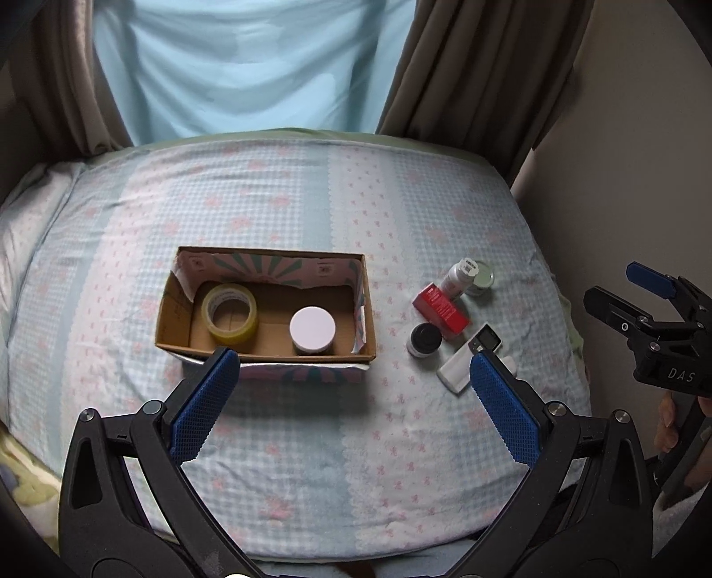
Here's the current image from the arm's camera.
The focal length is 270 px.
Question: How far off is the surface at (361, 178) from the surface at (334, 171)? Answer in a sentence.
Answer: The 3D distance between the surface at (334, 171) and the surface at (361, 178) comes to 7.5 cm.

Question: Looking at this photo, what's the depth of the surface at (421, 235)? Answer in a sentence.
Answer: The distance between the lens and the surface at (421, 235) is 62.7 cm.

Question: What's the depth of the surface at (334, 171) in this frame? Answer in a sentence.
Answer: The distance between the lens and the surface at (334, 171) is 69.5 cm.

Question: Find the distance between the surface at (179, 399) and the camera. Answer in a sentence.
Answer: Measured from the camera, the surface at (179, 399) is 7.3 cm away.

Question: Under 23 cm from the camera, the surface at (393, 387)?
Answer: Nope

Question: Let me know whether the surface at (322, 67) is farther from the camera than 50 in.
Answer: Nope

